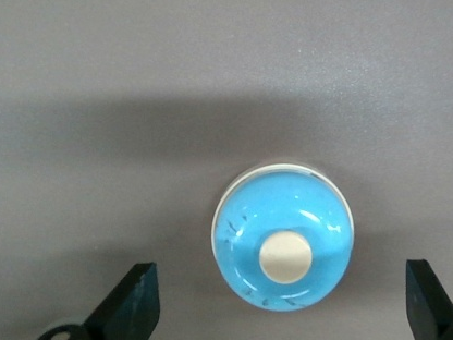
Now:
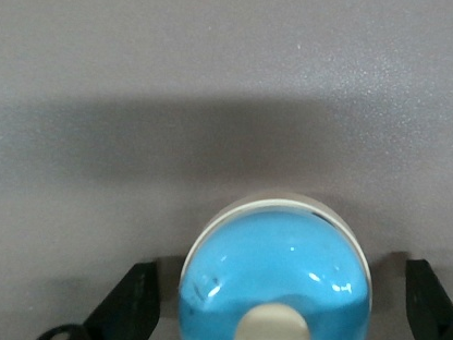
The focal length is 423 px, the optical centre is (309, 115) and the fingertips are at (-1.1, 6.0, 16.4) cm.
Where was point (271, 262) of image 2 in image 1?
[282, 206]
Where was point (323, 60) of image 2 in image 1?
[319, 61]
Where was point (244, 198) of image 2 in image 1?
[257, 165]
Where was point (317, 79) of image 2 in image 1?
[313, 75]
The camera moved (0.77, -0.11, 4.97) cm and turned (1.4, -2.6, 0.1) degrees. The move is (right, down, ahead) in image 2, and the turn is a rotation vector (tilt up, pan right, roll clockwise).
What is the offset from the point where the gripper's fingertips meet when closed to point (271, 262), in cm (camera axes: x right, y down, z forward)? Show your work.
Match in image 1: (282, 206)
Lens distortion: small
Without the rotation = (282, 206) rotated by (-1.4, 2.6, -0.1) degrees = (301, 217)
Disparity in y = 217 - 262 = -45 px
Pixels from centre = 217 - 115 = 102 px
Depth = (focal length * move down - pixels from centre * move ahead) / disparity = (423 * (-0.11) - 102 * 4.97) / (-45) = (-46.53 - 506.94) / (-45) = -553.47 / (-45) = 12.3 cm
Right of the camera = (x - centre x) * depth / focal length = (271 - 309) * 12.3 / 423 = -1.1 cm
Down from the camera = (y - centre y) * depth / focal length = (262 - 115) * 12.3 / 423 = 4.3 cm
Offset = (right, down, depth) - fingertips = (-1.1, 4.3, 12.3) - (-1.1, 6.0, 16.4) = (0.0, -1.7, -4.1) cm
Is that point where the fingertips would close? no
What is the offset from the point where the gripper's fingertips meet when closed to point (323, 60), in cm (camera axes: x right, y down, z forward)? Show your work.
Match in image 1: (319, 61)
Lens distortion: small, but the shift is too small to rely on once the turn is undone
Estimated depth ≈ 15.0 cm
Right of the camera = (x - centre x) * depth / focal length = (323 - 309) * 15.0 / 423 = 0.5 cm
Down from the camera = (y - centre y) * depth / focal length = (60 - 115) * 15.0 / 423 = -2.0 cm
Offset = (right, down, depth) - fingertips = (0.5, -2.0, 15.0) - (-1.1, 6.0, 16.4) = (1.6, -8.0, -1.4) cm
Is that point where the fingertips would close? no
